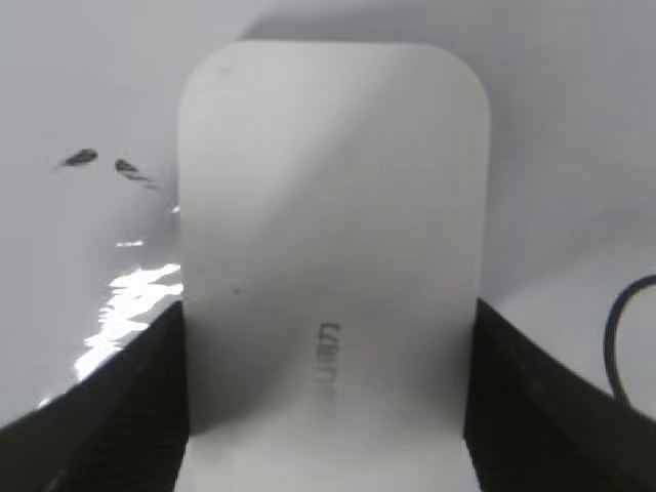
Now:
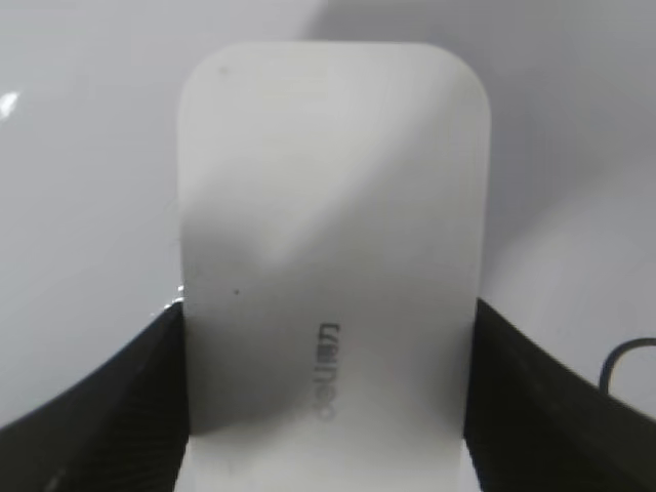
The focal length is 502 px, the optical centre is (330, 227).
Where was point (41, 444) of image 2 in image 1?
on the gripper
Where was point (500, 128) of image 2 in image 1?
[484, 26]
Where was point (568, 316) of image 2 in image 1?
[558, 255]
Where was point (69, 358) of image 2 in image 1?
out of view
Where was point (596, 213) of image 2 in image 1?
[592, 132]
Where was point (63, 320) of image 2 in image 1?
out of view
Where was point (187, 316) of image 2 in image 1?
on the gripper
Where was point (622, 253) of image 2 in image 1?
[620, 179]
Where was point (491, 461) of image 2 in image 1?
on the gripper
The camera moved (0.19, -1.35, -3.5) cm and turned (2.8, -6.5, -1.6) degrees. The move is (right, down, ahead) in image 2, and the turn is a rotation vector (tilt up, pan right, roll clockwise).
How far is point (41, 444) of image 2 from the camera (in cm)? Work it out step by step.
In image 1: it moves with the camera, so can't triangulate
Depth: about 6.5 cm
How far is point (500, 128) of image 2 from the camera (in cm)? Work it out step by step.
In image 1: (484, 26)
Lens distortion: small
With the camera's turn undone = (484, 26) rotated by (-2.8, 6.5, 1.6) degrees = (551, 51)
Shift in y = 51 - 128 = -77 px
Pixels from centre = 51 - 227 = -176 px
Depth = (focal length * move down - pixels from centre * move ahead) / shift = (502 * (-1.35) - (-176) * (-3.5)) / (-77) = (-677.7 - 616) / (-77) = -1293.7 / (-77) = 16.8 cm
